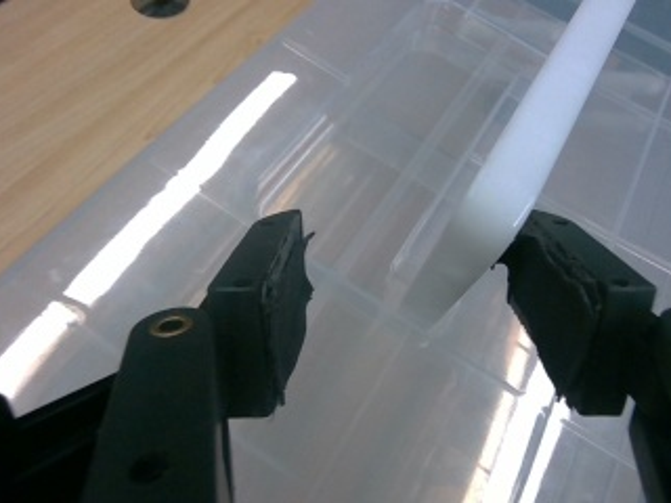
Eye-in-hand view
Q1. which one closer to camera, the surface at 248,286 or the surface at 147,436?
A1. surface at 147,436

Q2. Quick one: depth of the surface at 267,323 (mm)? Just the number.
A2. 80

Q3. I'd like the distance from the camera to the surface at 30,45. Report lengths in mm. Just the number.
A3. 383

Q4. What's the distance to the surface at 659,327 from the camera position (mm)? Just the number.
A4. 68

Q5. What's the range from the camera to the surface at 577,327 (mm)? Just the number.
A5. 77

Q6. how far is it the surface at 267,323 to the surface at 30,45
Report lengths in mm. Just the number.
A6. 420

